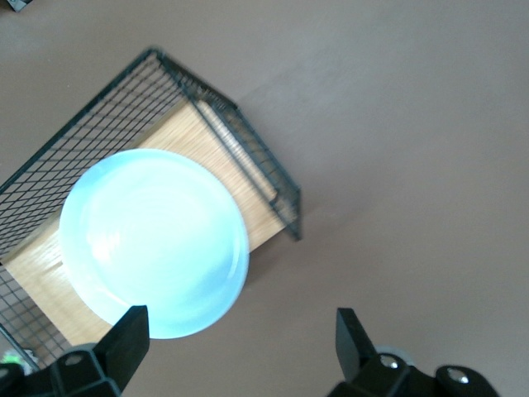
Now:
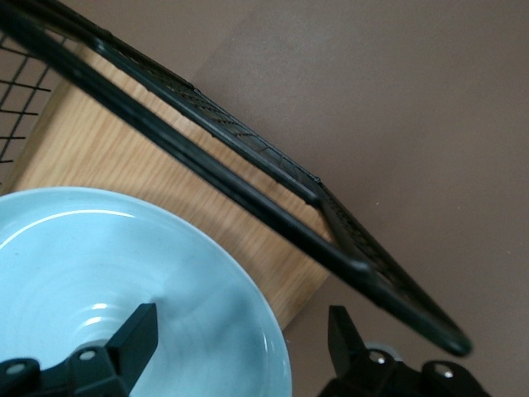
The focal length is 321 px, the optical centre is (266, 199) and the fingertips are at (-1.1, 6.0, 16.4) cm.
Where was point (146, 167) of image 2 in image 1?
[207, 153]
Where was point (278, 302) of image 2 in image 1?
[252, 236]
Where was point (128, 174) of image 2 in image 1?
[197, 154]
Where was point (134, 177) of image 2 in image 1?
[199, 156]
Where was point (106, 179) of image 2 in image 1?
[186, 153]
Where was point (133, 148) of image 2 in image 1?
[204, 142]
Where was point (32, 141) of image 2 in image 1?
[156, 125]
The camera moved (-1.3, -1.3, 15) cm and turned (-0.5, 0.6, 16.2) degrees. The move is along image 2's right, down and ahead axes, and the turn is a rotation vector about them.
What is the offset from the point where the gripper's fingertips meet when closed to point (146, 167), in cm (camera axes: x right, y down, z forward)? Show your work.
Same point in image 1: (207, 153)
Lens distortion: small
Corrected for the turn = (207, 153) rotated by (0.5, -0.6, -16.2) degrees = (193, 169)
Disparity in x = 193 - 146 = 47 px
Pixels from centre = 193 - 266 = -73 px
Depth = (focal length * move right - pixels from centre * move ahead) / disparity = (321 * (-1.3) - (-73) * 15) / 47 = (-417.3 - (-1095)) / 47 = 677.7 / 47 = 14.4 cm
Right of the camera = (x - centre x) * depth / focal length = (146 - 266) * 14.4 / 321 = -5.4 cm
Down from the camera = (y - centre y) * depth / focal length = (167 - 199) * 14.4 / 321 = -1.4 cm
Offset = (right, down, depth) - fingertips = (-5.4, -1.4, 14.4) - (-1.1, 6.0, 16.4) = (-4.3, -7.4, -2.0) cm
Would closing now pinch that exact spot? no
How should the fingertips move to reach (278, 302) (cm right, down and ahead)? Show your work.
Same point in image 1: (252, 236)
Lens distortion: small
Corrected for the turn = (252, 236) rotated by (0.5, -0.6, -16.2) degrees = (259, 236)
Disparity in y = 236 - 302 = -66 px
Pixels from centre = 236 - 199 = 37 px
Depth = (focal length * move down - pixels from centre * move ahead) / disparity = (321 * (-1.3) - 37 * 15) / (-66) = (-417.3 - 555) / (-66) = -972.3 / (-66) = 14.7 cm
Right of the camera = (x - centre x) * depth / focal length = (278 - 266) * 14.7 / 321 = 0.5 cm
Down from the camera = (y - centre y) * depth / focal length = (302 - 199) * 14.7 / 321 = 4.7 cm
Offset = (right, down, depth) - fingertips = (0.5, 4.7, 14.7) - (-1.1, 6.0, 16.4) = (1.6, -1.3, -1.7) cm
Would closing now pinch that exact spot? maybe
